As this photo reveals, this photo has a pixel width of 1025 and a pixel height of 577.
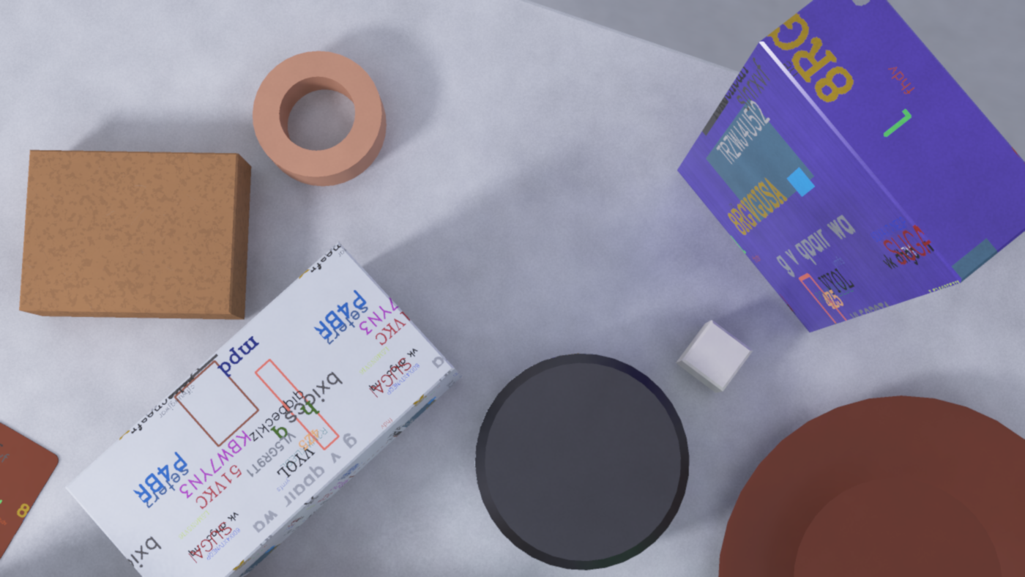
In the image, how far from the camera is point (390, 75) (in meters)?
0.52

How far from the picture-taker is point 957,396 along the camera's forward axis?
1.639 ft

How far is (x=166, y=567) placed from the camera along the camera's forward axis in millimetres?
424

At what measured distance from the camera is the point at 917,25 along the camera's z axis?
892mm

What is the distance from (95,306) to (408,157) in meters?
0.14

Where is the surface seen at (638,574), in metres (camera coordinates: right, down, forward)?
(0.052, 0.119, 0.490)

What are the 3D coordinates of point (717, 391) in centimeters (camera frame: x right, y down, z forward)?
(8.6, 4.3, 49.2)

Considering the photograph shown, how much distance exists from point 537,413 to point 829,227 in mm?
138

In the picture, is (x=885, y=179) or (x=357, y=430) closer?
(x=885, y=179)

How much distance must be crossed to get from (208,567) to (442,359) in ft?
0.37

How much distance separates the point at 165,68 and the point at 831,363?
0.32 metres

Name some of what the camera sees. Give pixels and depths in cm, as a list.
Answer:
- box (136, 234): 48.1 cm

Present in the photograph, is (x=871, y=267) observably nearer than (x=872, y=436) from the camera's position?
Yes

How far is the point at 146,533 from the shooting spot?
0.43m

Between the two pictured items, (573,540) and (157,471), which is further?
(573,540)

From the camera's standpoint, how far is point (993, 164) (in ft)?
1.11

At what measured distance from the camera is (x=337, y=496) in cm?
49.4

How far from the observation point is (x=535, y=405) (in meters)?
0.46
